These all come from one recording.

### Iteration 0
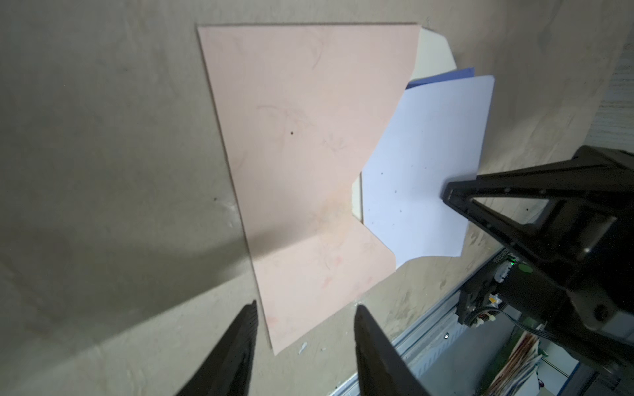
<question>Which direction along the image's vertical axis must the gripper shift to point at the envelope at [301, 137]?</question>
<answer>up</answer>

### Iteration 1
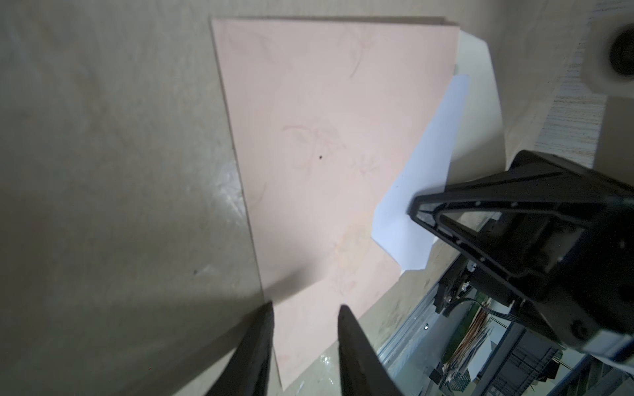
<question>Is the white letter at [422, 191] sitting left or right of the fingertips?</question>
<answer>right</answer>
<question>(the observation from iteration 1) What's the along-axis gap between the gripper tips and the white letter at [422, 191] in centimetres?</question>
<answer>6.3</answer>
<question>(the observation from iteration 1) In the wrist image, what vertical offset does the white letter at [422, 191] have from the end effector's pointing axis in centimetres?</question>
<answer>up by 2.4</answer>
